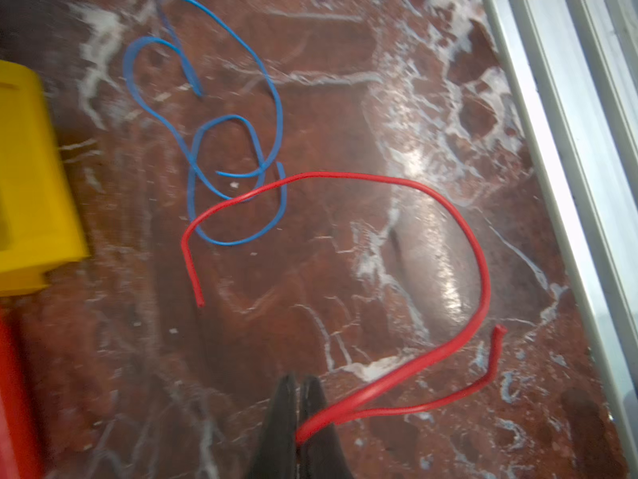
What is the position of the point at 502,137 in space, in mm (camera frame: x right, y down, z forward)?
(110, -58, 170)

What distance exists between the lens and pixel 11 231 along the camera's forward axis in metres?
0.130

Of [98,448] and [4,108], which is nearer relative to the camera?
[4,108]

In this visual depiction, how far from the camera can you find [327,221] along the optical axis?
0.559 ft

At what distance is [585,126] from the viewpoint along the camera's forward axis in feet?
0.554

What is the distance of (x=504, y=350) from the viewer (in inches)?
6.44

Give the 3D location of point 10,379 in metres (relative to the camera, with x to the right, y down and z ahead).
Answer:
(-0.181, 0.077, 0.144)

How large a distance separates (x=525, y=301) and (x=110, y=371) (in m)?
0.262

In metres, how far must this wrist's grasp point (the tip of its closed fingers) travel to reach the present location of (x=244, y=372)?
0.086

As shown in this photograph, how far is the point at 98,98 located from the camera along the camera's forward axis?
7.09 inches

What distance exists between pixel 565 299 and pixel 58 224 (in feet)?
0.957

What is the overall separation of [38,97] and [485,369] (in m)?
0.312

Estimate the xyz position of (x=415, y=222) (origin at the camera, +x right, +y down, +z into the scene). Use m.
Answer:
(0.058, -0.010, 0.169)

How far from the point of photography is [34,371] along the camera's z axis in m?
0.169

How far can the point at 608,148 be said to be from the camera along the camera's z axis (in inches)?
6.60

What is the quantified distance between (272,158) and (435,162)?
0.335 ft

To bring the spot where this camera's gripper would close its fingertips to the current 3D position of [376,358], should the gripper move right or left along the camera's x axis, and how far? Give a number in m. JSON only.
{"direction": "right", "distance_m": 0.041}

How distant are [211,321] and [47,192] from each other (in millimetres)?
119

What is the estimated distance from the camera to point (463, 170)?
17.0 cm

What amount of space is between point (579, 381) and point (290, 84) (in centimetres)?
23.7

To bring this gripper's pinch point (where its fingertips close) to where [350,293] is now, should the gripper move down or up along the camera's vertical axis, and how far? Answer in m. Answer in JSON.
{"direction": "up", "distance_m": 0.019}

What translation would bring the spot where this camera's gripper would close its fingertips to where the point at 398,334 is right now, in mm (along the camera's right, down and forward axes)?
(54, 3, 70)

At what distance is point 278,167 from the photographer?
0.173 meters
